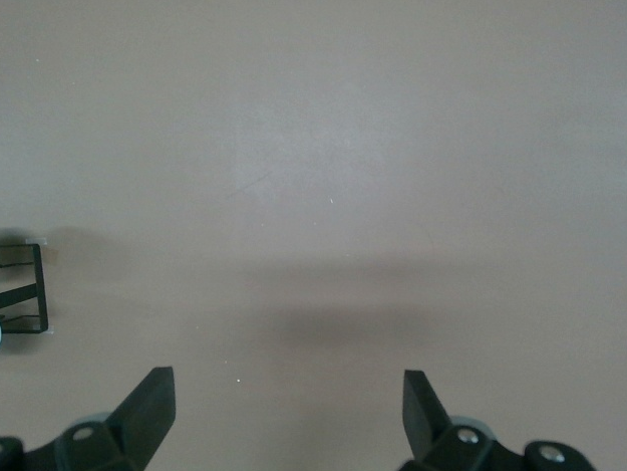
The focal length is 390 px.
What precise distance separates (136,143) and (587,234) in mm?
649

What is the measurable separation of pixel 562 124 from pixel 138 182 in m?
0.596

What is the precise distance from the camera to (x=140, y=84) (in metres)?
0.538

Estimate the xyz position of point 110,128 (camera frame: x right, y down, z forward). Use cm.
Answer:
(-28.5, -15.1, 54.5)

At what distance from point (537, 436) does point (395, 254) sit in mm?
352

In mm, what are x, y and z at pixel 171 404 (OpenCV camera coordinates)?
(-55, 65, 150)

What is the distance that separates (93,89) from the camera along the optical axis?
54.1 centimetres

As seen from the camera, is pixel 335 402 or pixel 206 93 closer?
pixel 206 93

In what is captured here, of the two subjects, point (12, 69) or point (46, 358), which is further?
point (46, 358)

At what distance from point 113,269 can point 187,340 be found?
149 mm

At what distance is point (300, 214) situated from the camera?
0.550 metres

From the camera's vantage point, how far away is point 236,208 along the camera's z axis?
0.552m

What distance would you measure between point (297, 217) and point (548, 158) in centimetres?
35.8

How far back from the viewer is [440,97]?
527 millimetres

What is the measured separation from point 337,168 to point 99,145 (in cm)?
33.7

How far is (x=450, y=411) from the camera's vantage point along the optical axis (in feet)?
1.880

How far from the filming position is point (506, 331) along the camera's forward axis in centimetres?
55.8

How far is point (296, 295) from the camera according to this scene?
1.844 ft

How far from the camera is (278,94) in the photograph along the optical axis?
0.533 meters

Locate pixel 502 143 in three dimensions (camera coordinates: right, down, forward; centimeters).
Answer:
(26.1, -12.8, 53.1)

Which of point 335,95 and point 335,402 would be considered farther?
point 335,402
